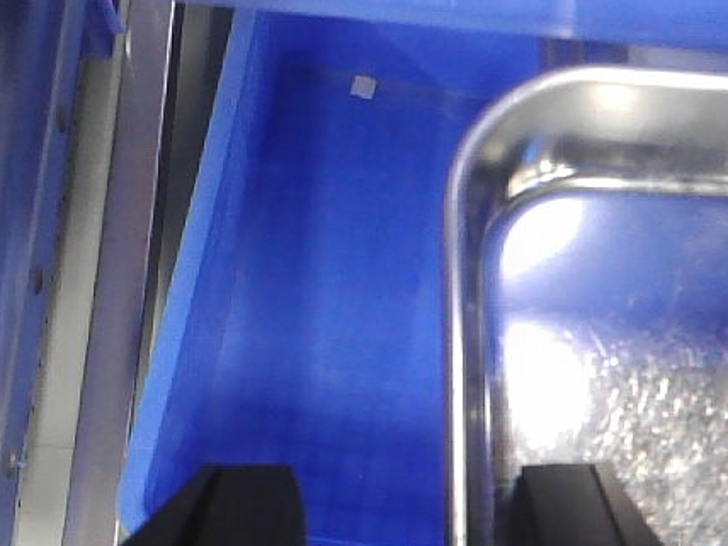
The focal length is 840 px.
The point at (699, 252): more than 10 centimetres from the lens or not? Write 1 for yes and 0 for no.
Answer:
1
Tell me how far into the scene the point at (524, 244) sits, measured from the camera. A rough figure will do. Reply in plain English.
Answer:
Along the camera's viewing axis, the point at (524, 244) is 16 centimetres out.
Say whether the point at (409, 386) is located less than 80 centimetres from the camera that shot this. Write 1 for yes and 0 for no.
Answer:
1
Say which is nearer to the lens: the point at (689, 9) or the point at (380, 228). Reply in plain English.
Answer:
Weighing the point at (689, 9) against the point at (380, 228) for camera distance, the nearer is the point at (689, 9).
